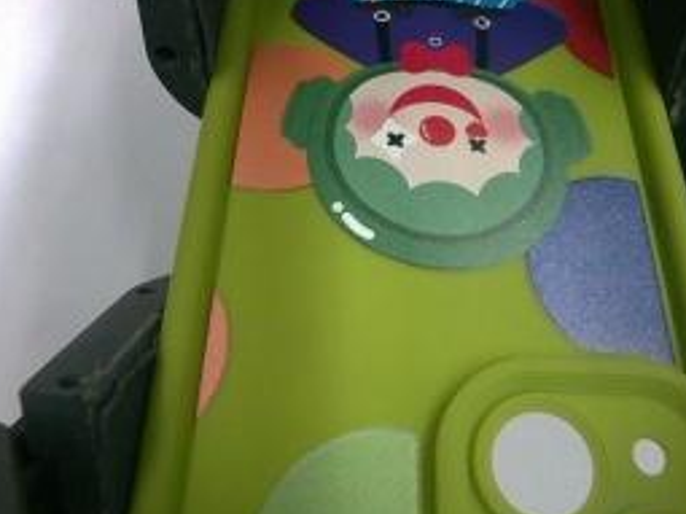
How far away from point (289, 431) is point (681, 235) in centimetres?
5.7

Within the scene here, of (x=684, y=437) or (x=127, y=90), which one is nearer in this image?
(x=684, y=437)

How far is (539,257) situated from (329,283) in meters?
0.03

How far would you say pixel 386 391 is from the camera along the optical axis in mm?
69

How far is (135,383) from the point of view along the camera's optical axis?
68 millimetres

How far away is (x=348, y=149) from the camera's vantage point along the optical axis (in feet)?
0.27

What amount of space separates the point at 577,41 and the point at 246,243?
0.06 m

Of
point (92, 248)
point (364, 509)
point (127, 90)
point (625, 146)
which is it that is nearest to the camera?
point (364, 509)

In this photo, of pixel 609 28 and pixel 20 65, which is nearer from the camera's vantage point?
pixel 609 28

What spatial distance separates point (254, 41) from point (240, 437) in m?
0.06

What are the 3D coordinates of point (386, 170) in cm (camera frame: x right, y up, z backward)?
(0.6, 1.2, -8.1)

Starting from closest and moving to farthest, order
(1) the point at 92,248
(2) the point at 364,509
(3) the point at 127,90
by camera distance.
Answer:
(2) the point at 364,509 < (1) the point at 92,248 < (3) the point at 127,90

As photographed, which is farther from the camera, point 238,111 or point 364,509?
point 238,111

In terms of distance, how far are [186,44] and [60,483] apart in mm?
58

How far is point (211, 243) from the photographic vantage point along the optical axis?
0.253 ft

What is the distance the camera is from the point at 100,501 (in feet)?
0.20

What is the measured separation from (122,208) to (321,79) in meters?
0.12

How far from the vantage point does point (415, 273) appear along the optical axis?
2.94 inches

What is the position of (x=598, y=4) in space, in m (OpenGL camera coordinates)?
(0.043, 0.043, -0.096)

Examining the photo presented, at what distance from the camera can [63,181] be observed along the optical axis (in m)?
0.19

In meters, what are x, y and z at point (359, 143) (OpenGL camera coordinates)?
(0.002, 0.016, -0.083)

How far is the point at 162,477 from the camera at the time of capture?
65 mm

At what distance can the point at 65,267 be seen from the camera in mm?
180
